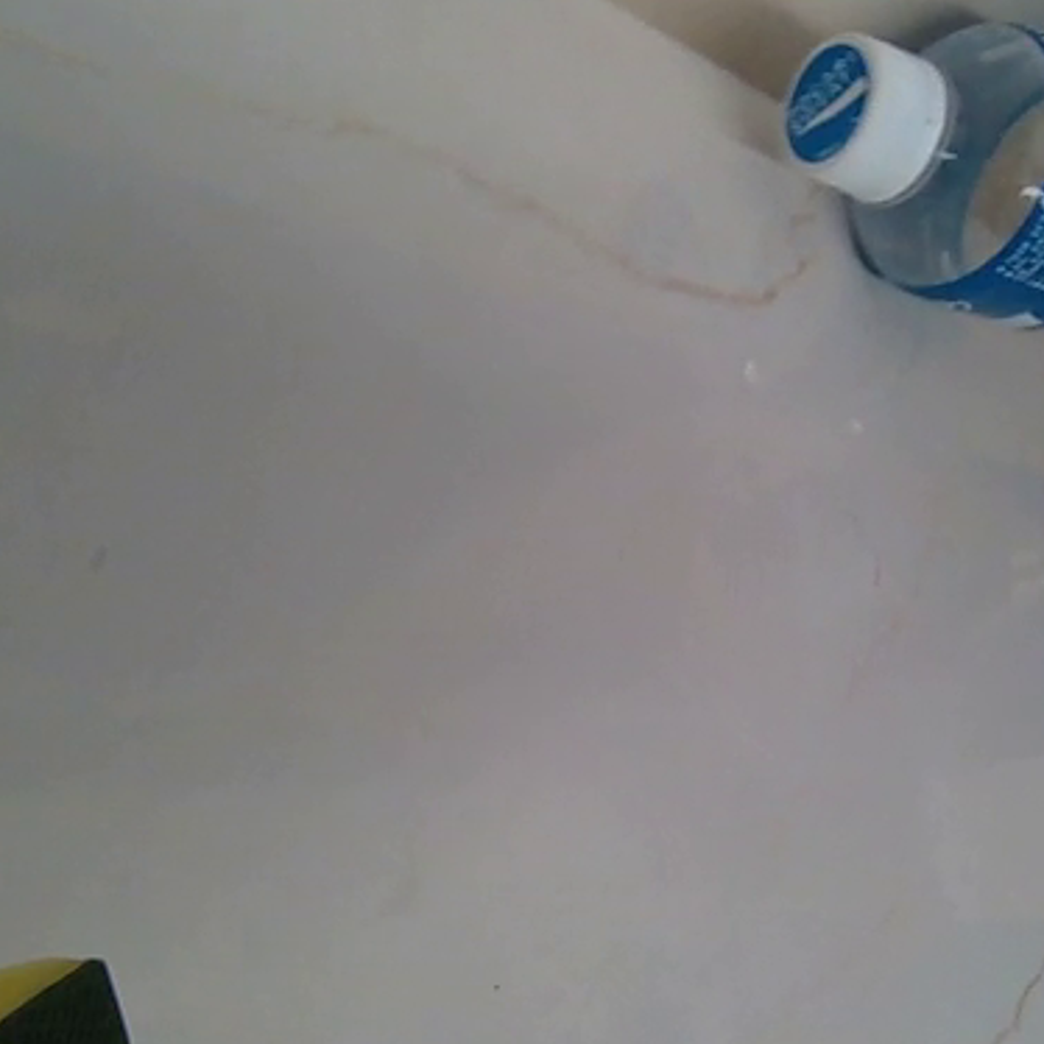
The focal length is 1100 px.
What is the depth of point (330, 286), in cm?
16.5
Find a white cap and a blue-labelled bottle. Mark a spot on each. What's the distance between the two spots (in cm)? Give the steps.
White cap: pixel (863, 115), depth ≈ 24.0 cm
Blue-labelled bottle: pixel (1020, 188), depth ≈ 24.8 cm
Gap across the image ≈ 3.9 cm
Depth gap = 24.8 − 24.0 = 0.8 cm
Distance = √(gap across the image² + depth gap²) = √(3.9² + 0.8²) = 4.0 cm
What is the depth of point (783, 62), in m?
0.27
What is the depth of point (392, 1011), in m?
0.14
